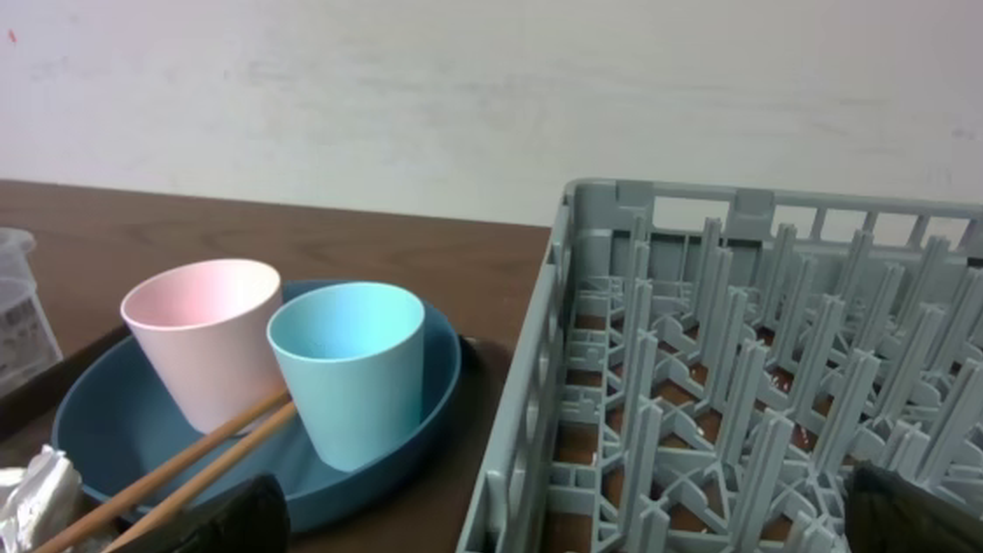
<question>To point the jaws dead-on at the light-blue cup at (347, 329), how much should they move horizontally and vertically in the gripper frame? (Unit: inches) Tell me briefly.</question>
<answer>Move the gripper 4.6 inches left and 2.7 inches down.</answer>
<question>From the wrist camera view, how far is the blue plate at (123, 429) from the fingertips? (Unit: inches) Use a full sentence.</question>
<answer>The blue plate is located 12.5 inches from the end effector's fingertips.</answer>
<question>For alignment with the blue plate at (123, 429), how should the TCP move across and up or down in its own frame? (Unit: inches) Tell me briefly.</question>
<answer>Shift 9.3 inches left and 4.5 inches down.</answer>
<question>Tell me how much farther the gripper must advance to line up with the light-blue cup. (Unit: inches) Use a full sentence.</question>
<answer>The along-axis distance from the fingertips to the light-blue cup works out to 8.2 inches.</answer>
